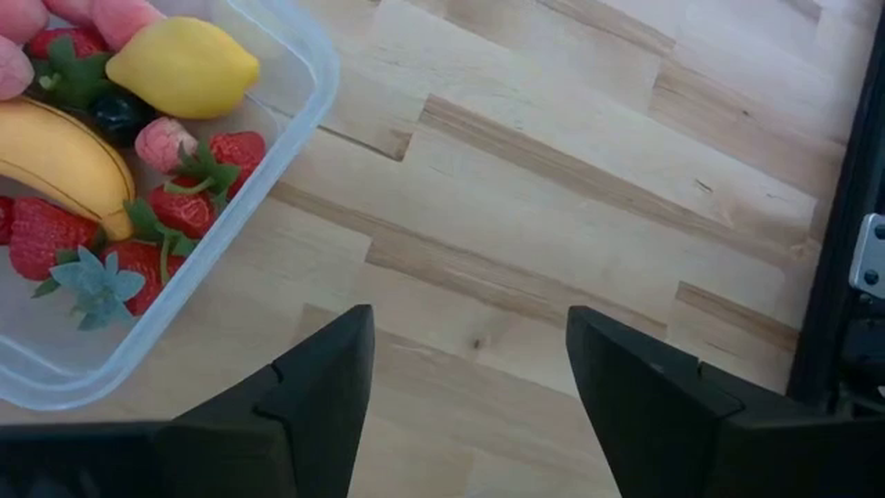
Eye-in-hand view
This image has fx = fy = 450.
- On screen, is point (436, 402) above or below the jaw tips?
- Point (436, 402) appears below the jaw tips in the 2D image.
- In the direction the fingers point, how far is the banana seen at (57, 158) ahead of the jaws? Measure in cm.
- It's 8.9 cm.
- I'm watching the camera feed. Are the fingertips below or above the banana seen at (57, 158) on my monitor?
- In the shot, the fingertips are below the banana seen at (57, 158).
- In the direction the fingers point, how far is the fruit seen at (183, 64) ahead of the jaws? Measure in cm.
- It's 11.2 cm.
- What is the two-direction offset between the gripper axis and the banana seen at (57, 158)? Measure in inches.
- The gripper should go 6.6 in to the left and 1.0 in up.
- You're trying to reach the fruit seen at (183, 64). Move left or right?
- Left, as far as I can tell.
